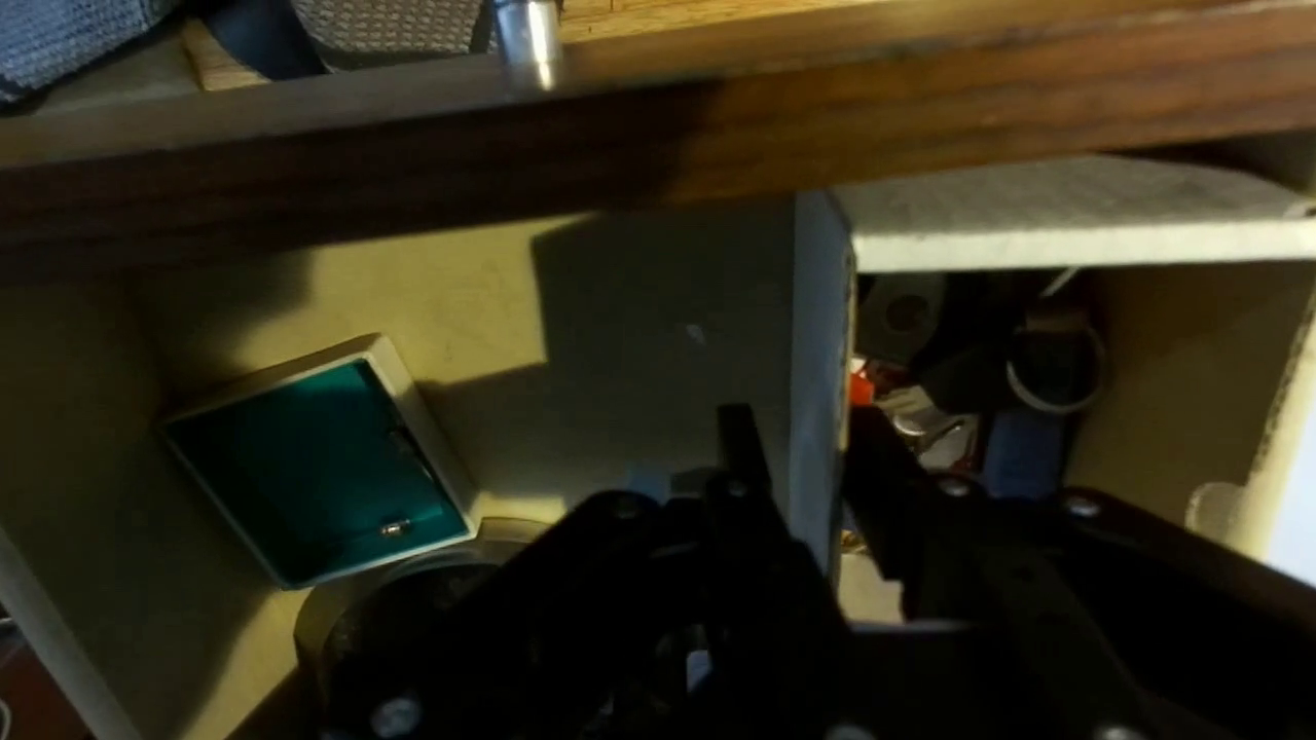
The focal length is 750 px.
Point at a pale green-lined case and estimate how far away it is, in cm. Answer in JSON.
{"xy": [320, 474], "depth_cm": 24.2}
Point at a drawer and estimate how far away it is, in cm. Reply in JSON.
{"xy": [473, 309], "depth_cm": 22.5}
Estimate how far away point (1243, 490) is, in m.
0.155
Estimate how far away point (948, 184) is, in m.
0.141
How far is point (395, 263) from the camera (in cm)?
21.9
